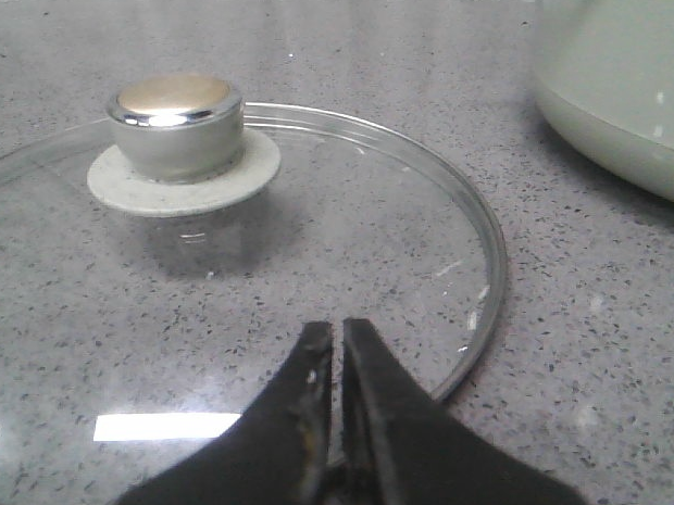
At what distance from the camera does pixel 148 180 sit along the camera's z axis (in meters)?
0.19

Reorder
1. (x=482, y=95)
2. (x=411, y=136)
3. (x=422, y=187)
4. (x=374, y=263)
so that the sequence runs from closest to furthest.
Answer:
1. (x=374, y=263)
2. (x=422, y=187)
3. (x=411, y=136)
4. (x=482, y=95)

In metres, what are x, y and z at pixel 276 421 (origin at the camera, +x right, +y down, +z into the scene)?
(-0.008, 0.023, 0.074)

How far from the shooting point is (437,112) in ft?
1.10

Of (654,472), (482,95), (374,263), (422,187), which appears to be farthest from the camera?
(482,95)

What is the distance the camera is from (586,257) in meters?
0.22

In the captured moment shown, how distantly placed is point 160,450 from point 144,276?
77 mm

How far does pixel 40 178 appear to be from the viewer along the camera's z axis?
0.26m

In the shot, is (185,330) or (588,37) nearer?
(185,330)

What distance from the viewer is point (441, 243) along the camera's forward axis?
0.23 metres

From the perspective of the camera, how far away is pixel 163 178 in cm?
18.5

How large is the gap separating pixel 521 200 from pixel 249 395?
0.16m

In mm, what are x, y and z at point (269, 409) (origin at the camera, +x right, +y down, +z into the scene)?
(-10, 22, 77)

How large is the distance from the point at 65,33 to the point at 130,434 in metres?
0.44

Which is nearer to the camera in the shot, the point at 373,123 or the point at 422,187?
the point at 422,187

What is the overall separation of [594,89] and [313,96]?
0.599 ft

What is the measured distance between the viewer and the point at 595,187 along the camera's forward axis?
0.862ft

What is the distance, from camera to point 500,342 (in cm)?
18.1

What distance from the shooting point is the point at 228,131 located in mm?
185

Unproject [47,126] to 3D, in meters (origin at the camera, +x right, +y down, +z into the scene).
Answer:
(-0.169, -0.074, 0.312)

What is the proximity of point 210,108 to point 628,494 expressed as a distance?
165 mm

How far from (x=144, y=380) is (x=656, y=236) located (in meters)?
0.21

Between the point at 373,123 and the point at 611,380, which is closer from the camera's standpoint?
the point at 611,380
